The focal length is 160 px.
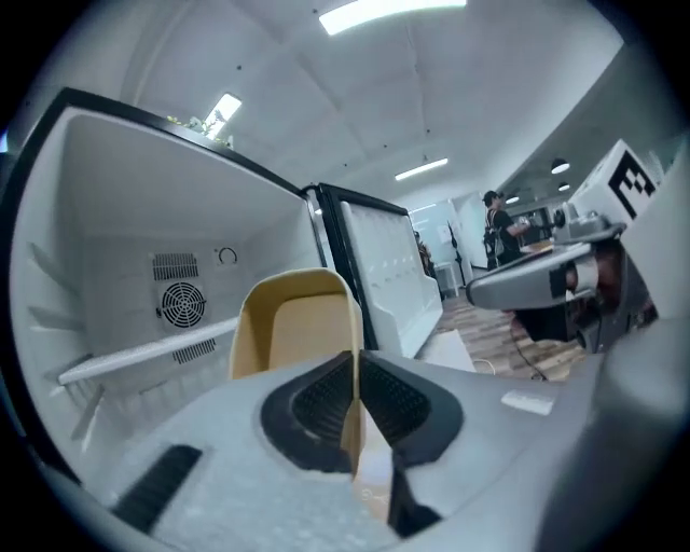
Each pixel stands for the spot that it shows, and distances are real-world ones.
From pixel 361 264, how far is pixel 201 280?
1.063ft

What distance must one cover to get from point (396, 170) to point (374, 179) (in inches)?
25.68

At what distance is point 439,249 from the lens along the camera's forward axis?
12.527ft

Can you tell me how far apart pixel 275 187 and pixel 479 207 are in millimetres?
5150

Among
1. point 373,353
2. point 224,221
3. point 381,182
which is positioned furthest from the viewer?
point 381,182

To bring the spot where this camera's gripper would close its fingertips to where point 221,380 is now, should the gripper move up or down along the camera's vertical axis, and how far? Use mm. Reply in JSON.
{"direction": "down", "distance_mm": 154}

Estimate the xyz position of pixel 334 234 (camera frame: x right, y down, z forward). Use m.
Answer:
(-0.025, -0.077, 0.309)

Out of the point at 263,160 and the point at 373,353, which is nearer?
the point at 373,353

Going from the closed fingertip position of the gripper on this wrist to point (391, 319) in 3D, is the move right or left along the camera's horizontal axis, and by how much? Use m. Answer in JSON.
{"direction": "right", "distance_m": 0.079}

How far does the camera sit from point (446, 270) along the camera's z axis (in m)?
3.59

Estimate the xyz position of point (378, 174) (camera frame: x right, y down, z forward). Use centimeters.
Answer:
(84.3, -270.5, 396.0)

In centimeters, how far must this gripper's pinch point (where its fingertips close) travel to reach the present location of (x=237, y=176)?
25.6

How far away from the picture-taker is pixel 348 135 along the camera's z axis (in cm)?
258.9

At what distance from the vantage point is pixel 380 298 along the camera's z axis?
372 millimetres

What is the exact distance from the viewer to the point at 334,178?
3.82 meters

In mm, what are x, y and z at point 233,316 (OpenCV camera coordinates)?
(-244, 91, 300)

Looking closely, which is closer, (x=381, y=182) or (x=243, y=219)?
(x=243, y=219)

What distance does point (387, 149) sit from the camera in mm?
3143

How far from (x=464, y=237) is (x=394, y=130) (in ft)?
10.18

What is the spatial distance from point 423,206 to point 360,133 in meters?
2.41

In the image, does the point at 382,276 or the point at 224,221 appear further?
the point at 382,276

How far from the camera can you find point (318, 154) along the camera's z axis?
2923mm

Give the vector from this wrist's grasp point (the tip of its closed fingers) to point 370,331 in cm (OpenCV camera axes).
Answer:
(3.7, 6.3, 20.5)

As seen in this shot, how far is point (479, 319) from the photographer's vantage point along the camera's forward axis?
6.188 feet

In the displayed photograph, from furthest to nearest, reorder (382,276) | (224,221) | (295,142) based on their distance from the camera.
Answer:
1. (295,142)
2. (382,276)
3. (224,221)

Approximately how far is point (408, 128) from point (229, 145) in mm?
3882

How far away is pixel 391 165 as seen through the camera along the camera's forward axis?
12.140 feet
